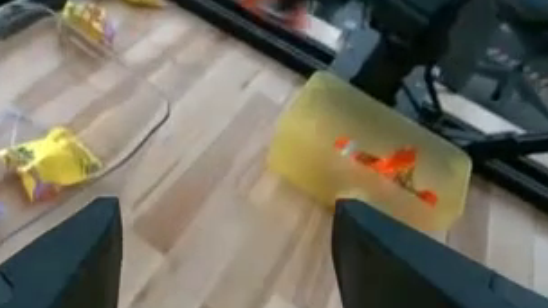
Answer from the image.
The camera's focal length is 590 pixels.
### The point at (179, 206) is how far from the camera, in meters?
0.516

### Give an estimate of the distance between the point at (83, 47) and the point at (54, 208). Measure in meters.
0.240

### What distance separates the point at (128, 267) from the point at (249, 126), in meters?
0.249

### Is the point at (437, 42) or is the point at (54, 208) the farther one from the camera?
point at (437, 42)

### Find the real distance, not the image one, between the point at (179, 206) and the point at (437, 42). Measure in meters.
0.368

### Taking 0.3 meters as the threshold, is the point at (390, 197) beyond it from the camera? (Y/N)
Y

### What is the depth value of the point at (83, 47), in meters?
0.625

